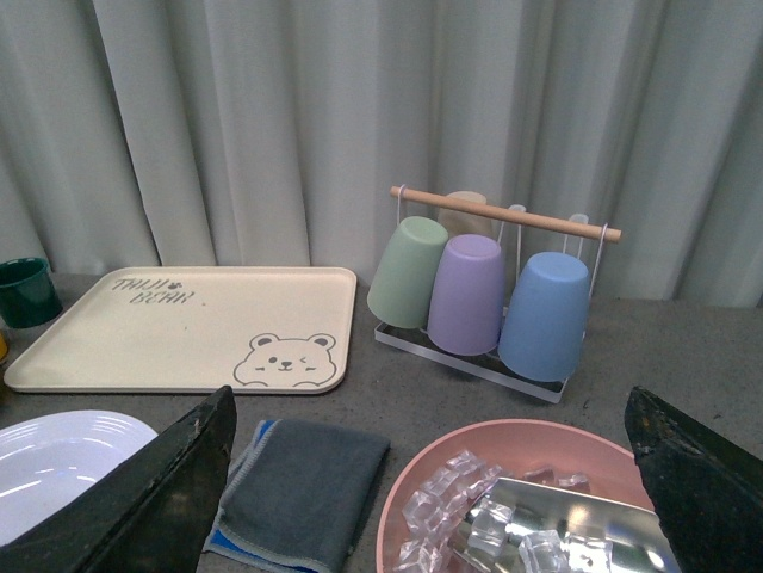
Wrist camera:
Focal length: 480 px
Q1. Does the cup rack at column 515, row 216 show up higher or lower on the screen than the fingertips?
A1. higher

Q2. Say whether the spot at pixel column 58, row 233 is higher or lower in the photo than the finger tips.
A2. higher

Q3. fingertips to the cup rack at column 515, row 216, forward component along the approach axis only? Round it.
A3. 41 cm

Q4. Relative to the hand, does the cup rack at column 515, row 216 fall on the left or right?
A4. right

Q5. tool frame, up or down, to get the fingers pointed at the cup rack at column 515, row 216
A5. down

